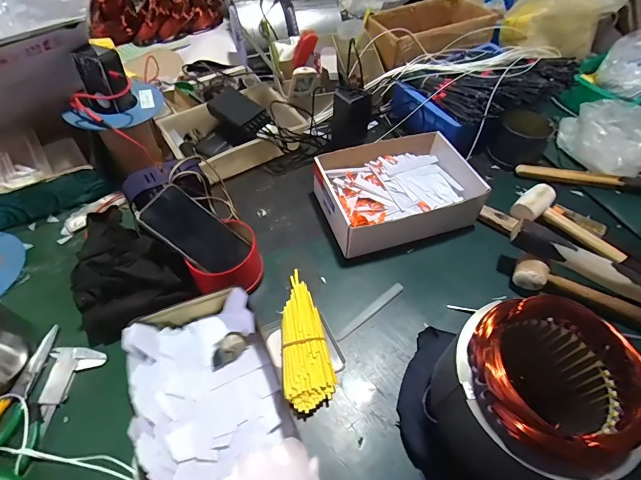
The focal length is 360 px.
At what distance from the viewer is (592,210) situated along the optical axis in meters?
0.69

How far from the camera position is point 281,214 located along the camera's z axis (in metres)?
0.64

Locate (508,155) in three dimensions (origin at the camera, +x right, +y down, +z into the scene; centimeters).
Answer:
(37.9, -17.0, 72.3)

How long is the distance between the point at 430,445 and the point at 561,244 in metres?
0.33

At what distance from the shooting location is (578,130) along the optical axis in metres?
0.73

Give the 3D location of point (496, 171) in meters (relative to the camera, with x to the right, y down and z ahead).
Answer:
(0.351, -0.136, 0.718)

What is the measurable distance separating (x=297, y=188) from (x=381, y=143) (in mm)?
174

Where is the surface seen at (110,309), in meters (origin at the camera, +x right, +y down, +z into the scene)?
(-0.277, 0.091, 0.475)

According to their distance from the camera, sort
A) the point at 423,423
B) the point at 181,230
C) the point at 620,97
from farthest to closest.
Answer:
the point at 620,97, the point at 181,230, the point at 423,423

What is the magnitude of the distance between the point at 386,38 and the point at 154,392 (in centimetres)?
78.6

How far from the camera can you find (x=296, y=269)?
0.56 m

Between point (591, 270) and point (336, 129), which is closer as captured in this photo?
point (591, 270)

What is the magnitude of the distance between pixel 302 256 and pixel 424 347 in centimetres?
22.8

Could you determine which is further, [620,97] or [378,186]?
[620,97]

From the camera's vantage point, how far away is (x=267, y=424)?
37.4 cm

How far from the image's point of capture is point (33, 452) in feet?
1.31

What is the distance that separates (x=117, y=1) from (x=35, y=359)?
1.06 meters

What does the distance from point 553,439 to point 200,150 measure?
688 millimetres

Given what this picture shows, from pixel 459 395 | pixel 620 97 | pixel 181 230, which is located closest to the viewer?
pixel 459 395

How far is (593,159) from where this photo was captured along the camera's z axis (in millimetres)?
705

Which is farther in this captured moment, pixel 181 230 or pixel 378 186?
pixel 378 186

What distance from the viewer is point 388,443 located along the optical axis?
421 mm

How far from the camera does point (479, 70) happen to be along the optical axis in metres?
0.73
